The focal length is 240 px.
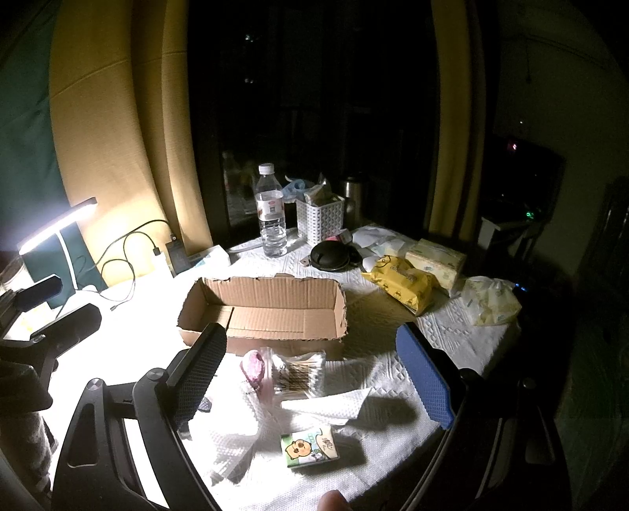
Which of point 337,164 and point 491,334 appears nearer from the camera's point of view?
point 491,334

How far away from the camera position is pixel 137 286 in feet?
1.54

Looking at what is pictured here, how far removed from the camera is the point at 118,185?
13.57 inches

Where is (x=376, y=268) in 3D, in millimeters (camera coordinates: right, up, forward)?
(130, -23, 474)

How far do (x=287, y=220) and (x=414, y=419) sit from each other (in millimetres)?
605

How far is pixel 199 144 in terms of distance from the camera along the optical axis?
47.3 cm

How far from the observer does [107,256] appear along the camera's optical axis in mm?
411

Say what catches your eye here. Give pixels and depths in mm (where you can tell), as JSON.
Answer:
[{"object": "white cloth", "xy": [232, 429], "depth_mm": 225}, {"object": "small cartoon tissue pack", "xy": [311, 447], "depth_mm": 219}, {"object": "water bottle", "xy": [271, 212]}, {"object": "empty open cardboard box", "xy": [267, 311], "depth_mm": 439}, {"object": "pink sponge", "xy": [254, 365], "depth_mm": 285}, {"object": "lit desk lamp", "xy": [54, 228]}]

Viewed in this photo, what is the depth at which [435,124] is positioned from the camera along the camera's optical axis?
66.6cm

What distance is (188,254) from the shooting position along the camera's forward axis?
1.786 ft

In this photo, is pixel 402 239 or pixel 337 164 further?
pixel 337 164

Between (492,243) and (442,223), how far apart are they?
1.274 feet

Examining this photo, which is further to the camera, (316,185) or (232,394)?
(316,185)

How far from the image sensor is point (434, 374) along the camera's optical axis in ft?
0.24

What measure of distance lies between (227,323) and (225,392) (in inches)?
6.25

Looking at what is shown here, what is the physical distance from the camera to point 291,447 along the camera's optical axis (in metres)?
0.22

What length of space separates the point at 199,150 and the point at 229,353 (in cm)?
44.3

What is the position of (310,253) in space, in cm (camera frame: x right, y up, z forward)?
(-0.4, 0.9, 60.9)
